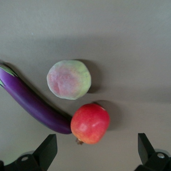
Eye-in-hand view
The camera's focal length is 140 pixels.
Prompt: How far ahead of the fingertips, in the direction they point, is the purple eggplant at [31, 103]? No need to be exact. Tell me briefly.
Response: Close to 140 mm.

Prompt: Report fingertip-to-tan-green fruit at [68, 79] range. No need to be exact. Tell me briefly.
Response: Looks like 107 mm.

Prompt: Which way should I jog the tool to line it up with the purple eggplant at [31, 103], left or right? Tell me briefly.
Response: Left for the purple eggplant at [31, 103].

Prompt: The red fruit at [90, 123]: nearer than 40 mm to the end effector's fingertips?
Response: No

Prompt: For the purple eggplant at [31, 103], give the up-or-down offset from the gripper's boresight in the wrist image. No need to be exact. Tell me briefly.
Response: Should be 6 mm up.

